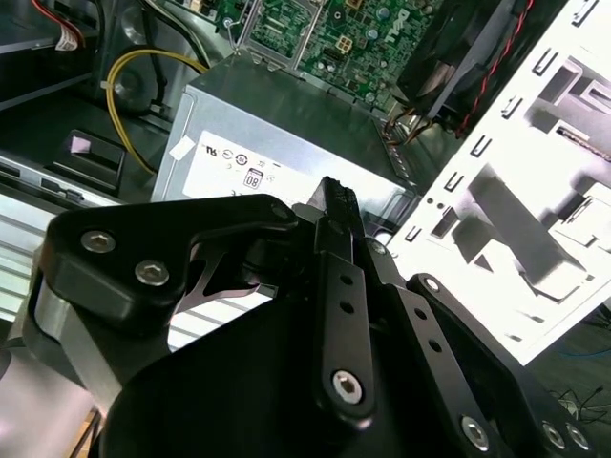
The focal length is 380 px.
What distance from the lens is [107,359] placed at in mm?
65

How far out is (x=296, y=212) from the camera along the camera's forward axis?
129 mm

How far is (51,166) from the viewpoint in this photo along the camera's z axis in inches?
8.58

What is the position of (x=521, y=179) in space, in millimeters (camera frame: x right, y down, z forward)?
(218, -47, 376)

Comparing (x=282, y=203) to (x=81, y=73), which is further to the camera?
(x=81, y=73)

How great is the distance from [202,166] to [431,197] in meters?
0.128

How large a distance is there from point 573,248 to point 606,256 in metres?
0.049

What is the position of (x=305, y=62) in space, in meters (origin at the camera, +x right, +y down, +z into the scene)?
(0.001, -0.137, 0.314)

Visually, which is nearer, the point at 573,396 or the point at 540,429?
the point at 540,429

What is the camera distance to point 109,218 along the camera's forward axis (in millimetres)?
82

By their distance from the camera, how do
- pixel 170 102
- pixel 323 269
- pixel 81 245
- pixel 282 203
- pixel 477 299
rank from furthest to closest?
pixel 477 299, pixel 170 102, pixel 282 203, pixel 323 269, pixel 81 245

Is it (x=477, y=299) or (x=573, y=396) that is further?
(x=573, y=396)

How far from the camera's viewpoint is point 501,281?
1.484 feet

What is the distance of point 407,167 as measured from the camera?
251mm

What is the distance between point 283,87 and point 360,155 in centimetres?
9.1

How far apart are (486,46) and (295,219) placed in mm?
136

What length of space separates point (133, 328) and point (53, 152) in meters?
0.216

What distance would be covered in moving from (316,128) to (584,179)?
0.996ft

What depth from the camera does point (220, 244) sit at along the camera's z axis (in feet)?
0.317

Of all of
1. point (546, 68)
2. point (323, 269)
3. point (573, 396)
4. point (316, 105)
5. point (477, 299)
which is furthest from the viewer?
point (573, 396)

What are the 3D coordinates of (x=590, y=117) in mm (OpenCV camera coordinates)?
(260, -99, 340)

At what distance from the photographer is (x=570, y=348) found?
5.547ft

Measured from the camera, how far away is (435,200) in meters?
0.206
